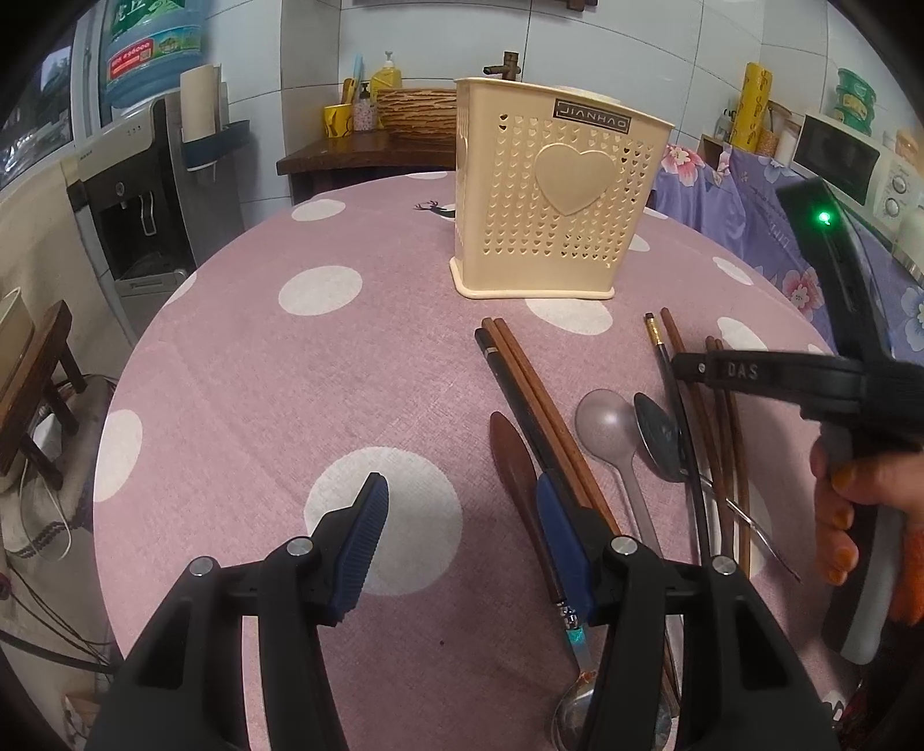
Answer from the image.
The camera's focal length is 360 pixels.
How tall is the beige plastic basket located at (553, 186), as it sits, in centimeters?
~14.6 centimeters.

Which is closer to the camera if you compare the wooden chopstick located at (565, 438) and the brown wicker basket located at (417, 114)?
The wooden chopstick.

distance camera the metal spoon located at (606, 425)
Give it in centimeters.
~16.7 centimeters.

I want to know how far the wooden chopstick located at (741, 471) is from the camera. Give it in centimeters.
~16.0 centimeters.

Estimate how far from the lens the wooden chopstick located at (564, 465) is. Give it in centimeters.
~15.8 centimeters.

